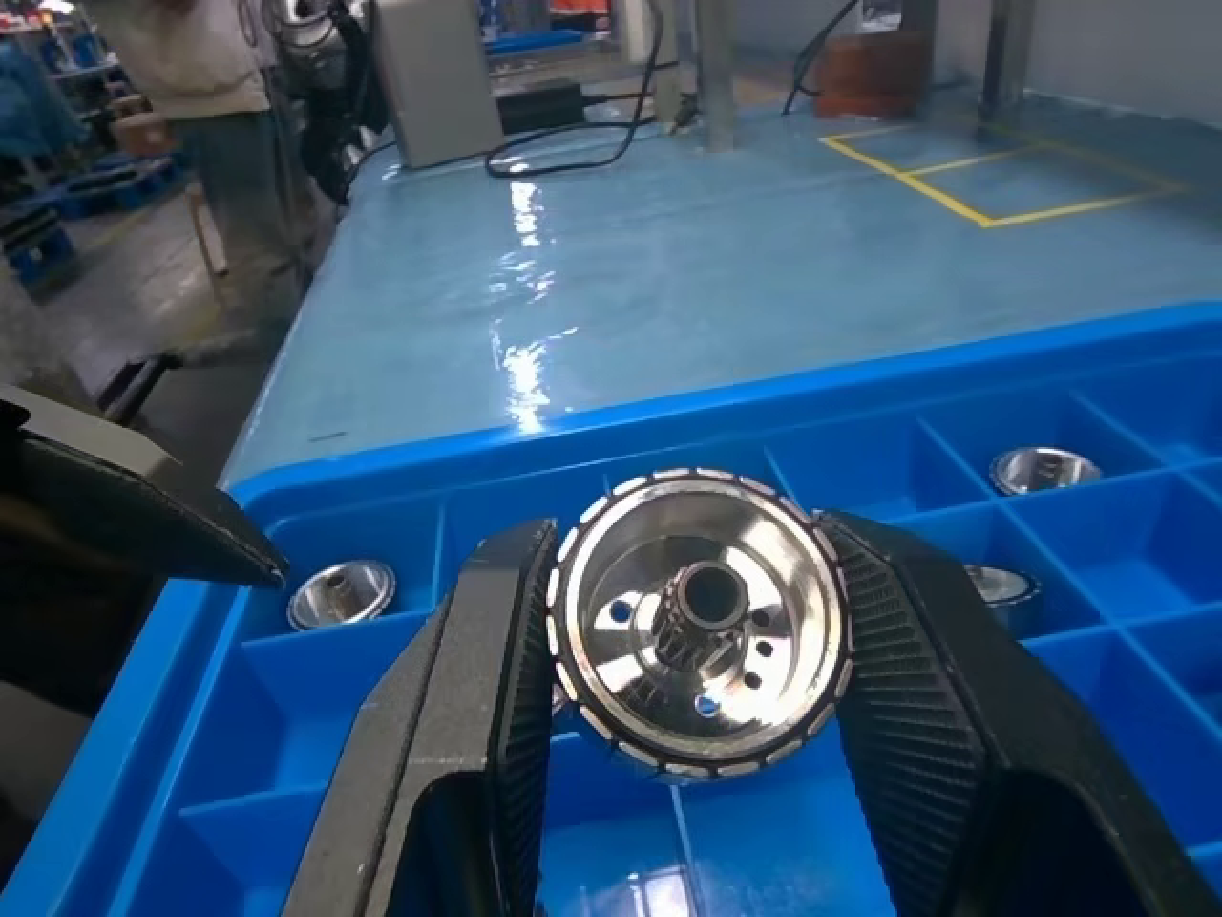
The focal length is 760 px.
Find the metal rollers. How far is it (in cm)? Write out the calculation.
Pixel: (697, 621)
Opposite edges: (668, 473), (725, 777)
Apparent span = sqrt((725 - 668)^2 + (777 - 473)^2) = 309 px
True span ≈ 3.4 cm
Distance = focal length * true span / apparent span = 760 * 3.4 / 309 = 8.4 cm
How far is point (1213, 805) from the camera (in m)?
0.15
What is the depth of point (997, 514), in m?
0.21
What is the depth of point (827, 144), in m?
0.75
